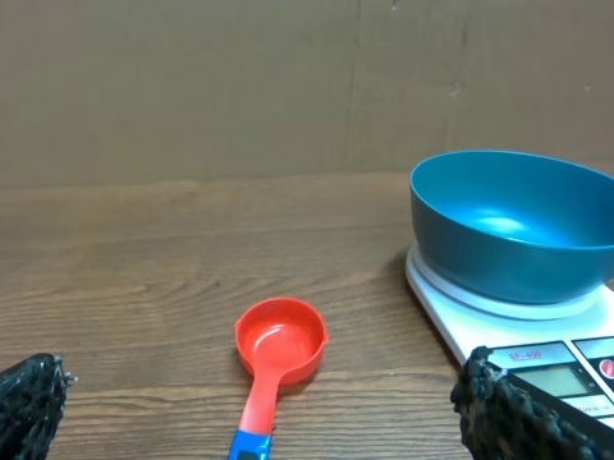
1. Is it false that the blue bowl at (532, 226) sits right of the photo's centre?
No.
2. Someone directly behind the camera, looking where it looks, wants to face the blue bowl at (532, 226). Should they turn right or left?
Right.
